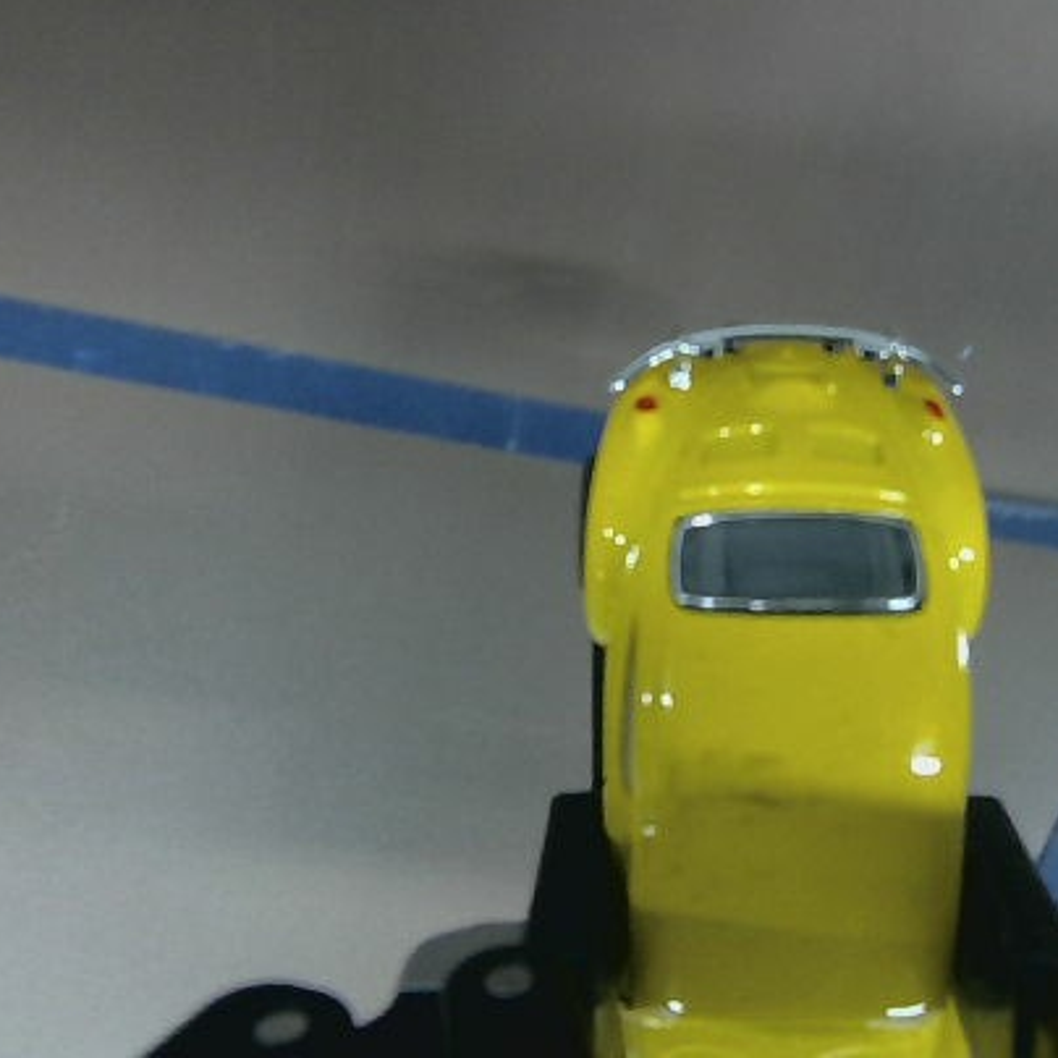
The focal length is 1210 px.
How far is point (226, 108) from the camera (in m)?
0.170
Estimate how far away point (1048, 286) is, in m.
0.187
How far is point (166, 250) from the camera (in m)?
0.178
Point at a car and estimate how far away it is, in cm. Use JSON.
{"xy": [784, 509], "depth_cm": 12.7}
